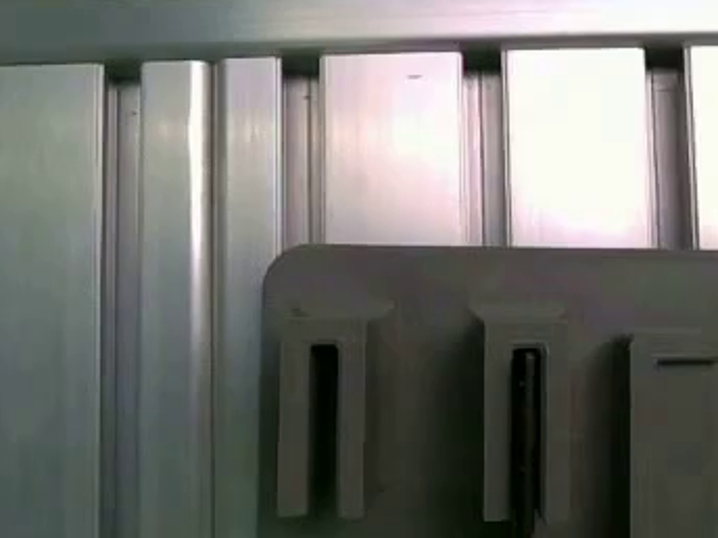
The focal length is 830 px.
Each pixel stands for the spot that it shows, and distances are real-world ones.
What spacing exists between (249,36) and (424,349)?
0.077m

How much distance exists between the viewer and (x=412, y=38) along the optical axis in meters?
0.177

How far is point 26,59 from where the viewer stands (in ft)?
0.600

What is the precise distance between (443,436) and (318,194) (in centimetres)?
5.7

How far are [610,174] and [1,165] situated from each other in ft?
0.427

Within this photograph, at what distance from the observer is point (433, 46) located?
177 mm

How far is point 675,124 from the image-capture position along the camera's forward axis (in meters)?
0.174

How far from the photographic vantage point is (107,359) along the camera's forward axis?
7.07 inches

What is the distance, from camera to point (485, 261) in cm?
16.7

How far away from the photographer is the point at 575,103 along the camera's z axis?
0.569ft

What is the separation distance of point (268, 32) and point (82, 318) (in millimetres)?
72

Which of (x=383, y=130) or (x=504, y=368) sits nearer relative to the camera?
(x=504, y=368)

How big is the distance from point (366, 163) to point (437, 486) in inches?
2.70

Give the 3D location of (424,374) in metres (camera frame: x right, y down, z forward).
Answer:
(0.013, 0.021, 0.167)

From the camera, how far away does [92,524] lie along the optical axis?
0.584ft

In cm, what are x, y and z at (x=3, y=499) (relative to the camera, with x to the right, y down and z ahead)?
(-7.4, 4.8, 18.0)

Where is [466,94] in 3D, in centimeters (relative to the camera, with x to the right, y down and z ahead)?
(2.3, -3.8, 17.7)

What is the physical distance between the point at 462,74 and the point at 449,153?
0.018m

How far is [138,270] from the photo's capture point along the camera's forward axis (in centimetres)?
18.0

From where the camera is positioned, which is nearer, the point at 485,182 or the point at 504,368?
the point at 504,368

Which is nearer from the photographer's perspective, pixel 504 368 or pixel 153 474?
pixel 504 368
